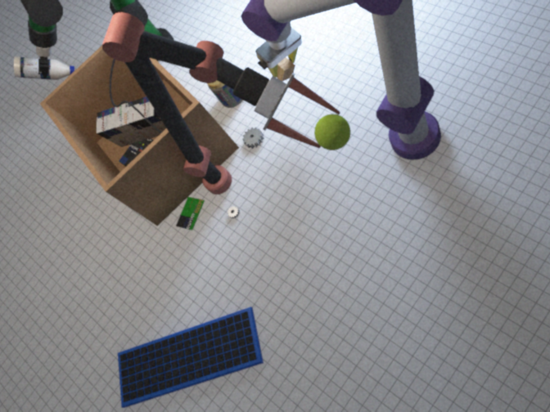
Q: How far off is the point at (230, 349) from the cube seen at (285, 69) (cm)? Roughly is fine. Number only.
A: 66
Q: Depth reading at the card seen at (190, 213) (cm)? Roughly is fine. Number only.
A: 148
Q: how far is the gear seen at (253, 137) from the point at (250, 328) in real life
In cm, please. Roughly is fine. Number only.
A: 50
